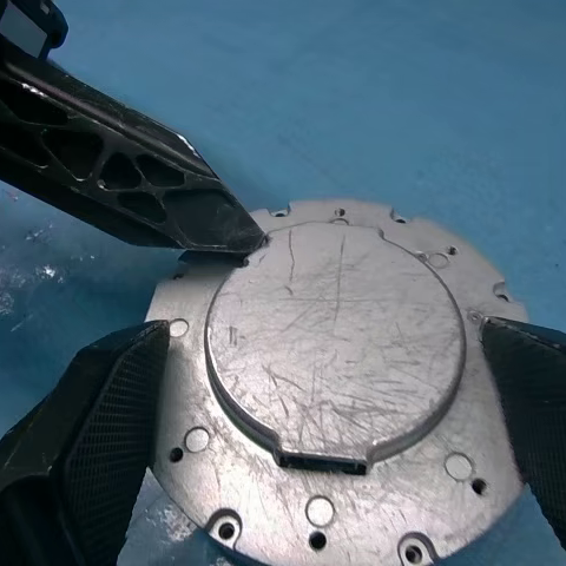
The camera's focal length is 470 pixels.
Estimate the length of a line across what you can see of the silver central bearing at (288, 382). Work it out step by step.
True span ≈ 6.8 cm
Endpoints: (166, 381), (492, 384)
Span in the image = sqrt((492 - 166)^2 + (384 - 381)^2) = 326 px
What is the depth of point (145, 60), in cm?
27.1
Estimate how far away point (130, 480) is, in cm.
8.1
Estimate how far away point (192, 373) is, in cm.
10.0
